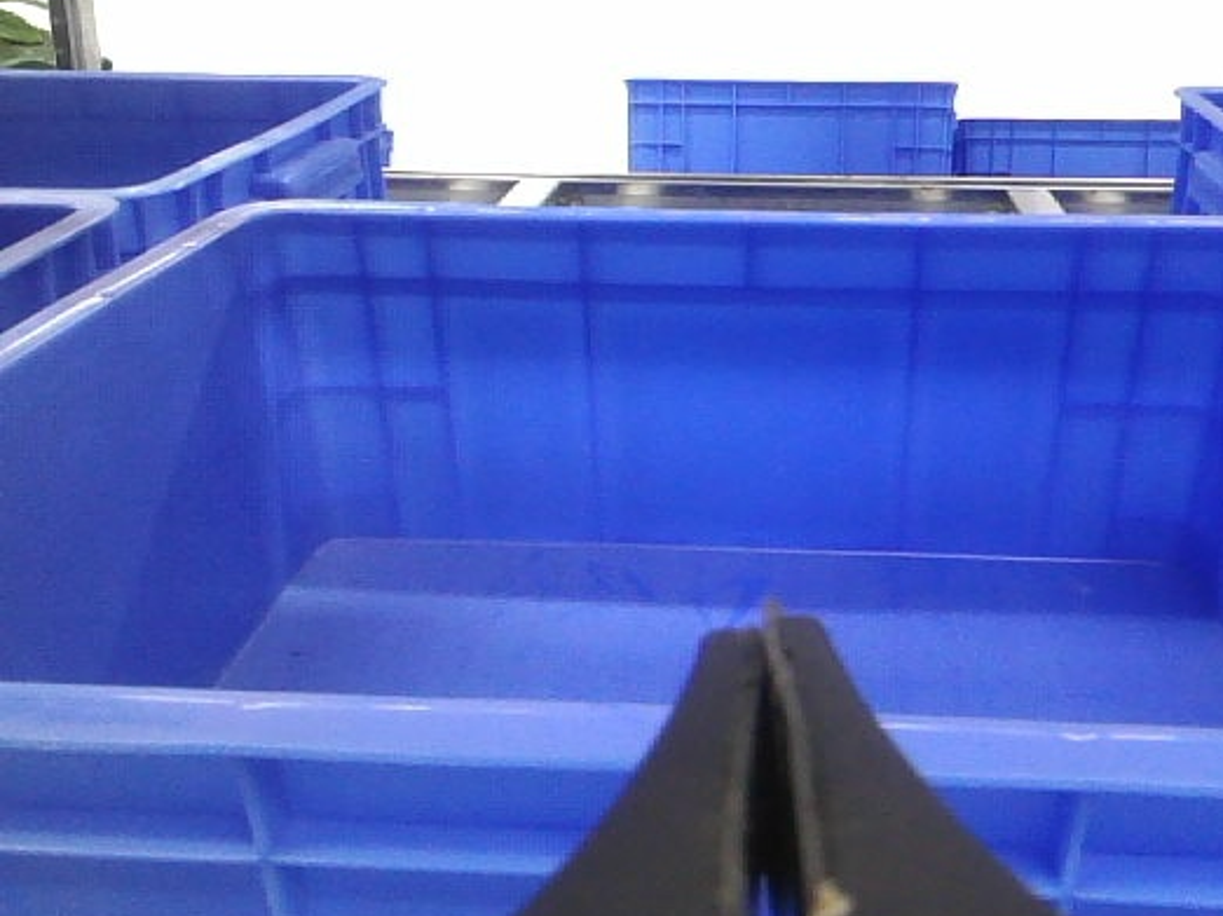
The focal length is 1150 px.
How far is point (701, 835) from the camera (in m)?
0.077
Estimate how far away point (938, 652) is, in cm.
46.5
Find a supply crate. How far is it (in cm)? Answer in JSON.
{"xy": [689, 127], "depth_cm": 151.5}
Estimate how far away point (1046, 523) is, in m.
0.517
